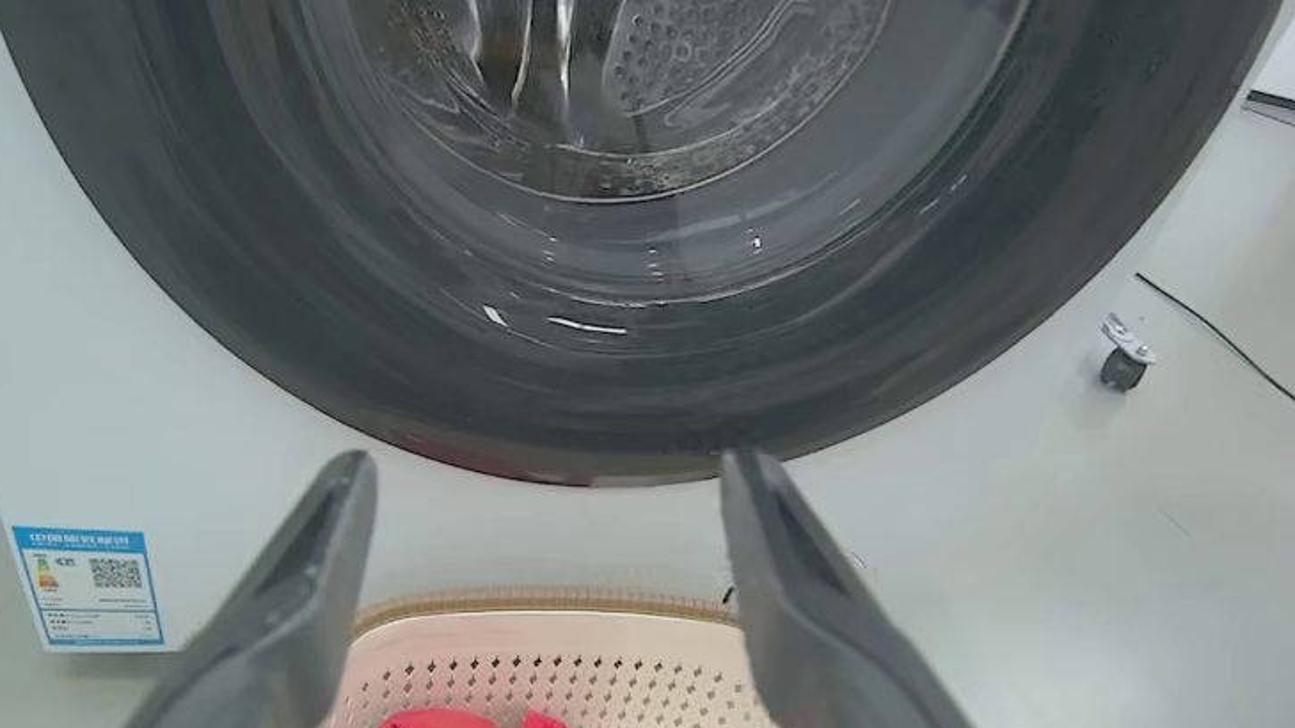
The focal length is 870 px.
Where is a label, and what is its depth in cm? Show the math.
Location: (87, 574)
Opposite edges: (29, 585), (151, 585)
Apparent span = 151 - 29 = 122 px
True span ≈ 7.0 cm
Distance = focal length * true span / apparent span = 870 * 7.0 / 122 = 49.9 cm
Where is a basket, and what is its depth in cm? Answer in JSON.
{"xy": [624, 663], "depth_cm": 52.8}
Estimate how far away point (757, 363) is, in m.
0.437
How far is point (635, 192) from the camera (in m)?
0.425
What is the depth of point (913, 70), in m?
0.394
